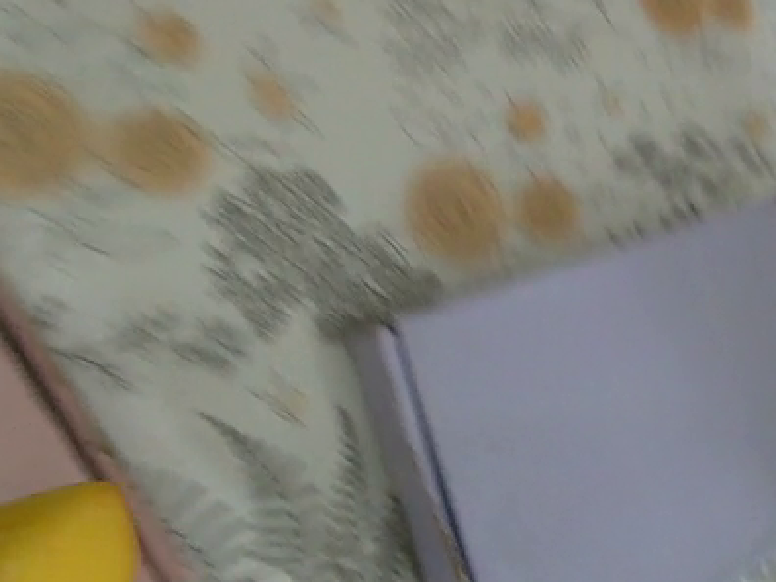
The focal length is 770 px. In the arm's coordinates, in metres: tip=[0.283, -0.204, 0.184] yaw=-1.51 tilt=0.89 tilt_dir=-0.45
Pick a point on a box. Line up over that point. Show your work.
Box: pixel (618, 426)
Going straight down, the gripper lands at: (224, 488)
Error right in the image ≈ 0.124 m
Error up in the image ≈ 0.018 m
Image right, in the arm's axes = (cos(yaw), sin(yaw)) = (cos(-1.51), sin(-1.51)) = (0.061, -0.998)
Image up, in the arm's axes = (-sin(yaw), cos(yaw)) = (0.998, 0.061)
Move = error right × image right + error up × image up = 0.124 × (0.061, -0.998) + 0.018 × (0.998, 0.061) = (0.026, -0.123) m
Goal = tip + move = (0.283, -0.204) + (0.026, -0.123) = (0.309, -0.327) m
Distance to move = √(0.026² + (-0.123)²) = 0.126 m
Lined up already (within 0.02 m)? 0.126 ≥ 0.02, so no
